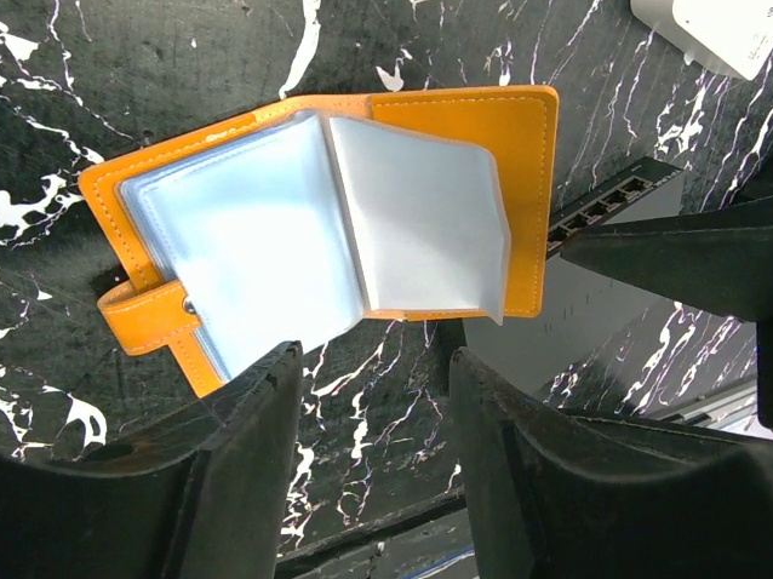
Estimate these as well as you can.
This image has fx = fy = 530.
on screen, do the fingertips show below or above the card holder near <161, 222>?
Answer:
In the image, the fingertips are below the card holder near <161, 222>.
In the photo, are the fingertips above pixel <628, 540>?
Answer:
Yes.
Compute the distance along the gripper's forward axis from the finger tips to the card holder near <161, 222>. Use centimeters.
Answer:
Looks like 3.9 centimeters.
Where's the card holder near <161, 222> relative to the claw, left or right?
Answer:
Left, no doubt.
